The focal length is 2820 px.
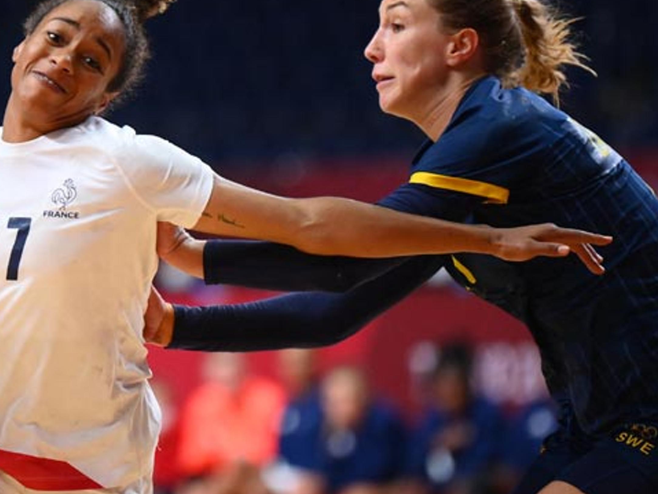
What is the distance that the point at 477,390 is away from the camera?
1516 cm

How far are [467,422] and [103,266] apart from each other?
8495mm

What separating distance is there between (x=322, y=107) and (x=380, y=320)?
18.5ft

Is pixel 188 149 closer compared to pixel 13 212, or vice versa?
pixel 13 212

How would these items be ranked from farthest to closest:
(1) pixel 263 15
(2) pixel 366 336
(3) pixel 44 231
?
(1) pixel 263 15 > (2) pixel 366 336 > (3) pixel 44 231

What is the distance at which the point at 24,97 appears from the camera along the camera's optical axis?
22.3 feet

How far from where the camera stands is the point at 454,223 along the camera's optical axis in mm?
6718

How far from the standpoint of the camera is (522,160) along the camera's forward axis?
6620 millimetres

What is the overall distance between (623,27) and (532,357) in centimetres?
599

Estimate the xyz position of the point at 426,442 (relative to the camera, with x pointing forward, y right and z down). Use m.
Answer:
(15.26, 0.53, 1.06)

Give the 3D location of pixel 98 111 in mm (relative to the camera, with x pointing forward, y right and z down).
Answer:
(7176, -587, -344)

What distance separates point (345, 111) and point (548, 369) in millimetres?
14109

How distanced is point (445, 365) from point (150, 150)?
27.8 ft

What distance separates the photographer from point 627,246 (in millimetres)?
6518

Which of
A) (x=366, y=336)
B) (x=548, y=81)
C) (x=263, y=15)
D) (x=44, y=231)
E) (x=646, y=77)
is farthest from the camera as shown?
(x=263, y=15)

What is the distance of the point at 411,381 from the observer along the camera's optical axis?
16.0m

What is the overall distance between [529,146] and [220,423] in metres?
9.82

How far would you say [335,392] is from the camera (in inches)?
619

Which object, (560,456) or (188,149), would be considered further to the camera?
(188,149)

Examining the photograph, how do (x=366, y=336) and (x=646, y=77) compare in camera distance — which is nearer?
(x=366, y=336)

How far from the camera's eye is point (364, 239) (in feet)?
22.2

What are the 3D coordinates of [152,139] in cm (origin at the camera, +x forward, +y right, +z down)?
(690, -43, -26)

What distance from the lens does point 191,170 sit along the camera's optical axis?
22.4 ft
